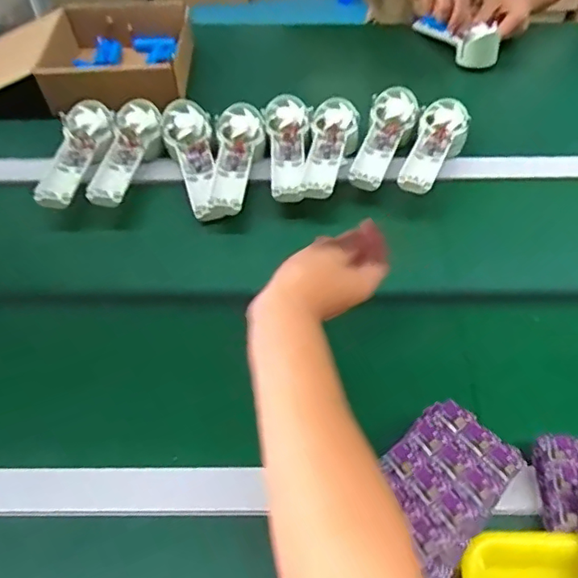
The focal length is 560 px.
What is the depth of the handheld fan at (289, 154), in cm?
73.5
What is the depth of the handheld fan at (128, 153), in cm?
72.9
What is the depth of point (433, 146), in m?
0.712
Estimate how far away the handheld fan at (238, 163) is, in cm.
72.8
